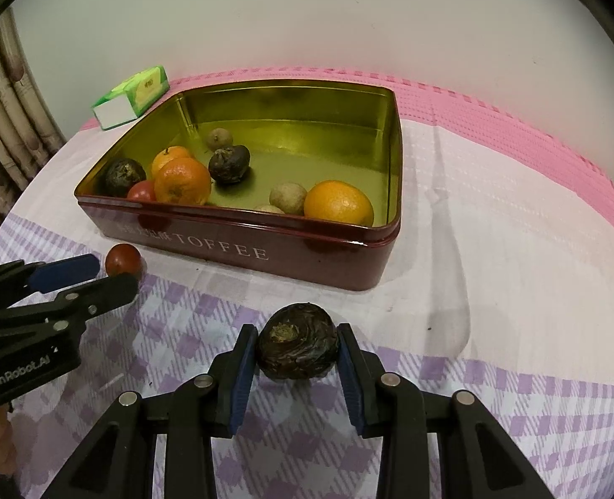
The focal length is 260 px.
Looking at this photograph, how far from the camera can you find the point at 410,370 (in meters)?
0.113

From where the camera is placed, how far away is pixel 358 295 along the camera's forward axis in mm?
139

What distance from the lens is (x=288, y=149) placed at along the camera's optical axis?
221 millimetres

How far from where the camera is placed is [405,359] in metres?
0.117

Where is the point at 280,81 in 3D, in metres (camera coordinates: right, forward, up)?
(-0.023, 0.213, 0.164)

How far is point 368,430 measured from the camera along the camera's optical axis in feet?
0.201

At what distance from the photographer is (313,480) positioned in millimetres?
84

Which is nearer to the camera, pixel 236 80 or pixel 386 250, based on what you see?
pixel 386 250

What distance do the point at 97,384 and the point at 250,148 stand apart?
0.754 feet

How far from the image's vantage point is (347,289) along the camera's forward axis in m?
0.141

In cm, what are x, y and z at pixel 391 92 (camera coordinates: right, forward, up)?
(7.4, 18.7, 13.8)

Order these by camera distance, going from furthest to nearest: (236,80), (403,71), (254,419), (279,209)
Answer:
(236,80) → (403,71) → (279,209) → (254,419)

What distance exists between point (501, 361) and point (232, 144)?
266 mm

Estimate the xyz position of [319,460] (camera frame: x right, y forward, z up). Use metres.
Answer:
(0.007, 0.090, -0.097)

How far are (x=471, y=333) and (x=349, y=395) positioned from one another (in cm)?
8.3

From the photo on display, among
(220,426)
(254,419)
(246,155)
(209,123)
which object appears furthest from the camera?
(209,123)

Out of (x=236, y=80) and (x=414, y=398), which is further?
(x=236, y=80)

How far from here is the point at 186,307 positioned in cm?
13.8

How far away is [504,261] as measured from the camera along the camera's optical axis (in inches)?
5.72

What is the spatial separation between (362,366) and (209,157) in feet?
0.724

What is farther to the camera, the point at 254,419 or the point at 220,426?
the point at 254,419

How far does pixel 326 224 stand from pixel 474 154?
0.730ft

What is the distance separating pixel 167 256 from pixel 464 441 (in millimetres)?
186
